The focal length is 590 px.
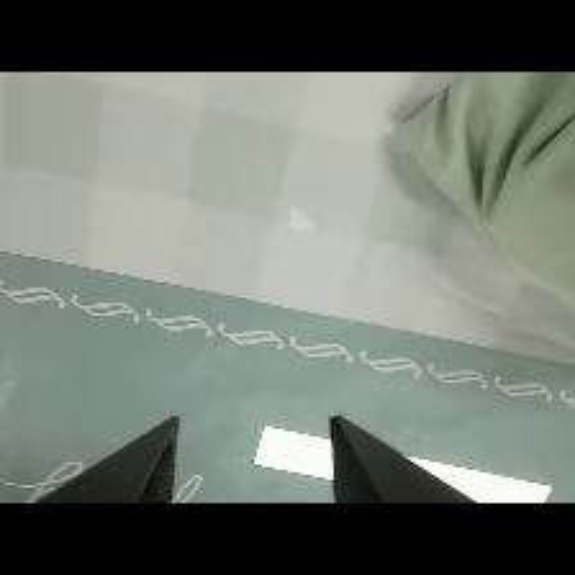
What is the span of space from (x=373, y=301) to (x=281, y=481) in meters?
0.120

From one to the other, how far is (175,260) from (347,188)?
3.33 inches

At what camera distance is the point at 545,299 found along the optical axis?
11.10 inches

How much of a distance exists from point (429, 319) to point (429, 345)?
0.014 metres

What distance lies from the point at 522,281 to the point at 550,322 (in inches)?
1.10

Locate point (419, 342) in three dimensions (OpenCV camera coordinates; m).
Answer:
(0.084, 0.011, 0.292)

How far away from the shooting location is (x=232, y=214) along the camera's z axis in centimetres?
26.4

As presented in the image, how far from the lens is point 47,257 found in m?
0.274

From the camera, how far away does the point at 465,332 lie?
0.290 m

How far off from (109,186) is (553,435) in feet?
0.860

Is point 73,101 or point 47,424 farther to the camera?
point 47,424

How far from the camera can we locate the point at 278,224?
0.266 metres

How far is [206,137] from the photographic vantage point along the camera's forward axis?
24.8 centimetres

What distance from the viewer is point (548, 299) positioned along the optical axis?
0.926 ft

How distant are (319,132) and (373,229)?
5.0 cm

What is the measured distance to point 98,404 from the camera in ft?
1.018

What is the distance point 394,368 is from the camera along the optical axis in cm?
30.0

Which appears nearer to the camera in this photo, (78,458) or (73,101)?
(73,101)

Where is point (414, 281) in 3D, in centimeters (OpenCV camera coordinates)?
(7.8, -1.8, 27.8)

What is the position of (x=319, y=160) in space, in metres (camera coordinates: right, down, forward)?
(0.030, -0.068, 0.252)

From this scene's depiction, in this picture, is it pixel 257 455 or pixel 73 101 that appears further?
pixel 257 455
